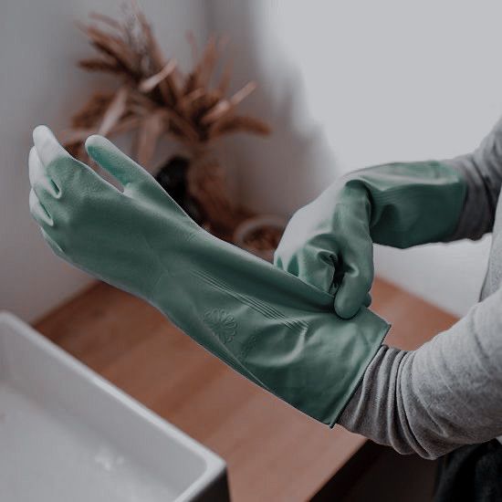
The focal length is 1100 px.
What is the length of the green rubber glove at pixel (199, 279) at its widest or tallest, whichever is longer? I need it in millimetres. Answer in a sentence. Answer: The span of the green rubber glove at pixel (199, 279) along its longest direction is 301 mm.
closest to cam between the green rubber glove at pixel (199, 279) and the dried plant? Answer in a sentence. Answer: Between the green rubber glove at pixel (199, 279) and the dried plant, the one that comes first in depth is the green rubber glove.
